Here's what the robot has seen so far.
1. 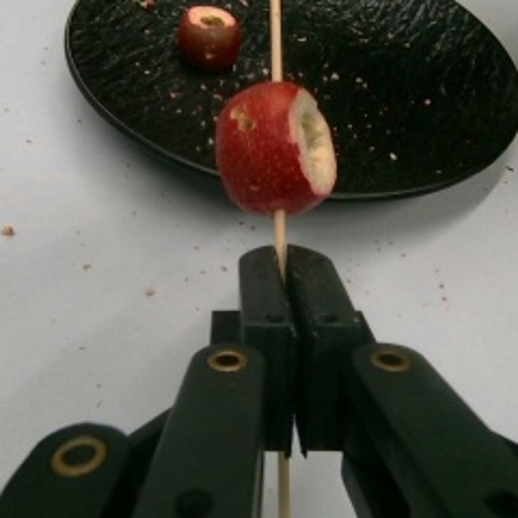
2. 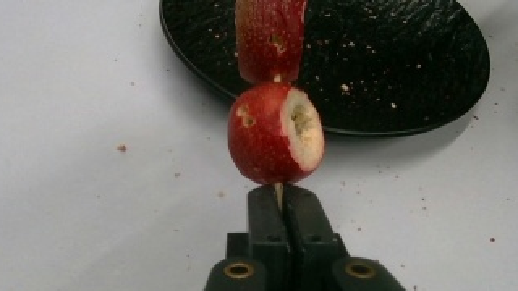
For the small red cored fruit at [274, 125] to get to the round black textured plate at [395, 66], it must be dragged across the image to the right.
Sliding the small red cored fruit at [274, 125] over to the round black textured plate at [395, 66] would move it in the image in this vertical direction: up.
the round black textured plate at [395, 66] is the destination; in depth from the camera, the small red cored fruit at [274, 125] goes farther
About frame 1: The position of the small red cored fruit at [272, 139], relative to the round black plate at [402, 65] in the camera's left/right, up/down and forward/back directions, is 7.8 cm left, 7.6 cm down and 15.2 cm back.
